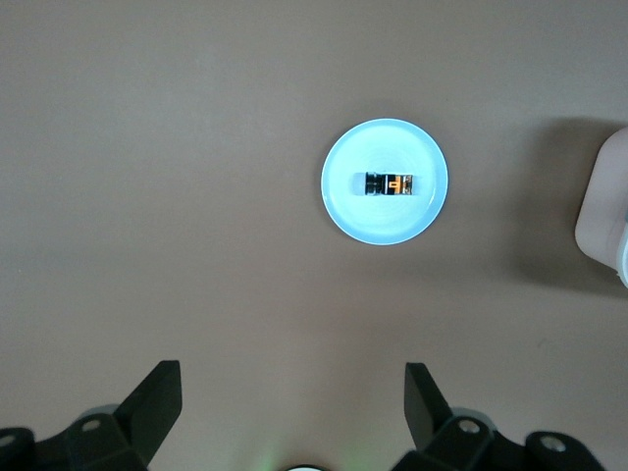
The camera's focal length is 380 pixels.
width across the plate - 7.4 inches
